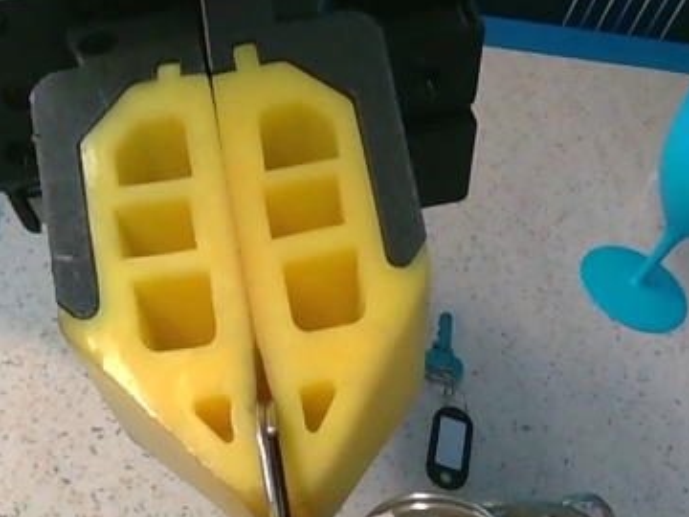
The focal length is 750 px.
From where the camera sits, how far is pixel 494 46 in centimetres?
71.8

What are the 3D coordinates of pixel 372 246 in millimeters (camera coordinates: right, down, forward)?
(4, -2, 102)

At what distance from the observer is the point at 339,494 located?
0.319ft

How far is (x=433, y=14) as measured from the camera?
14.2 centimetres

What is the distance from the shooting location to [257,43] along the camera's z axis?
4.39 inches

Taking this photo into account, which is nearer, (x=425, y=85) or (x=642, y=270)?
(x=425, y=85)

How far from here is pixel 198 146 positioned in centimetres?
10.6

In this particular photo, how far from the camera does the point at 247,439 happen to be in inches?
3.67

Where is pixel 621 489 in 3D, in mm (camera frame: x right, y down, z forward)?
(147, 123, 400)

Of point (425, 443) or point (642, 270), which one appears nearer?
point (425, 443)

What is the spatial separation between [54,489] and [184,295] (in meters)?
0.270

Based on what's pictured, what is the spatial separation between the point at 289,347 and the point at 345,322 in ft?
0.045

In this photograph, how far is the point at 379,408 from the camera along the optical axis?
0.100 m

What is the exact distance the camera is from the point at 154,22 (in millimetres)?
120

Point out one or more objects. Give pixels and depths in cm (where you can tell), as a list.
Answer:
- thin split ring (270, 470)
- black tag (450, 445): 39.2 cm
- blue key (439, 343)

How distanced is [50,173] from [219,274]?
0.029m

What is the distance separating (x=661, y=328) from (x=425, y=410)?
0.605 ft

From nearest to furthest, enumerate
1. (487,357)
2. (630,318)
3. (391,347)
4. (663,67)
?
(391,347)
(487,357)
(630,318)
(663,67)
